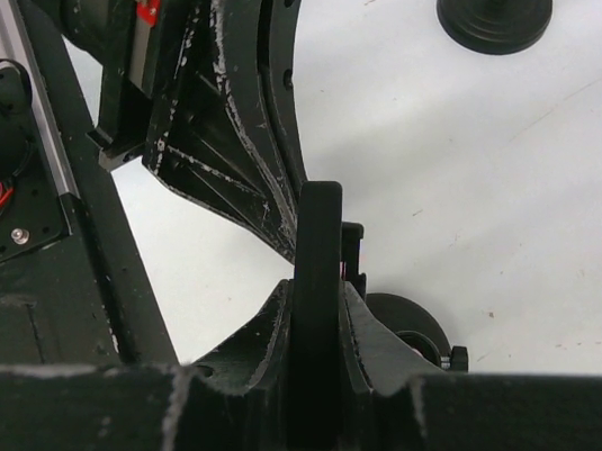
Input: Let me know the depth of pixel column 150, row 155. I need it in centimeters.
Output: 20.7
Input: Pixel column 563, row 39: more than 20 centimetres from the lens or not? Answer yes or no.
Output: yes
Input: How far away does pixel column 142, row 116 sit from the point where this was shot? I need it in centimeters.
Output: 20.3
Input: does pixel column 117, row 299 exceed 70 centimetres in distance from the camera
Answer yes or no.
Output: no
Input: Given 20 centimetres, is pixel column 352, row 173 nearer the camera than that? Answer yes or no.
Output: no
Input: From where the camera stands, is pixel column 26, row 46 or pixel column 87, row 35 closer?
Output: pixel column 87, row 35
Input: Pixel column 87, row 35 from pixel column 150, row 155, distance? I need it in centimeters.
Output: 5.4
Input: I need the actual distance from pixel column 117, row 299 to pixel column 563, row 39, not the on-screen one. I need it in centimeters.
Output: 49.5
